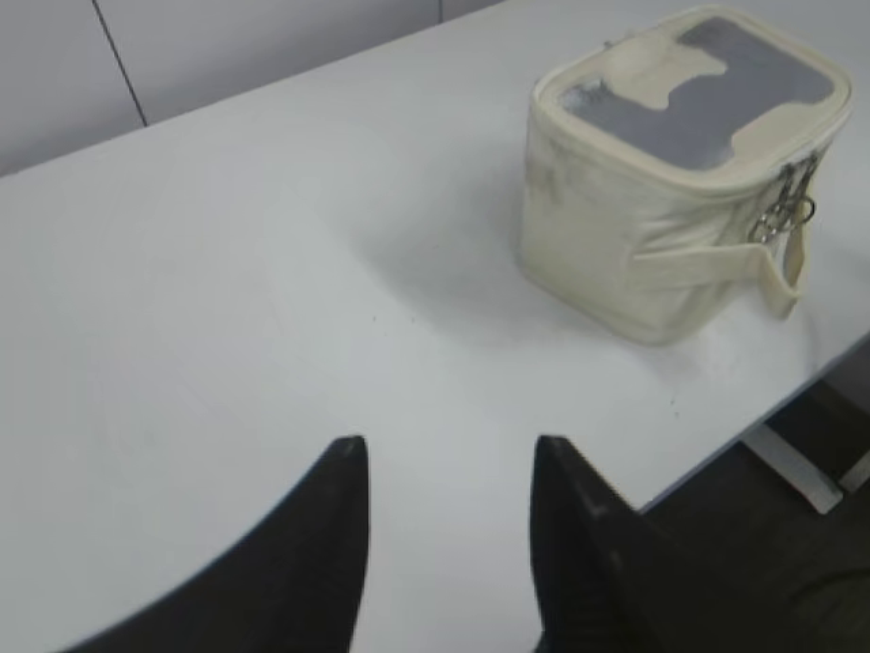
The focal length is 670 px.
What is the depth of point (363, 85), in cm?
69.4
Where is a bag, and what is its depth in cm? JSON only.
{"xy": [654, 204], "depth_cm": 36.7}
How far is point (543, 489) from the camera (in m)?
0.107
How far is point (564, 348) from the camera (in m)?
0.453
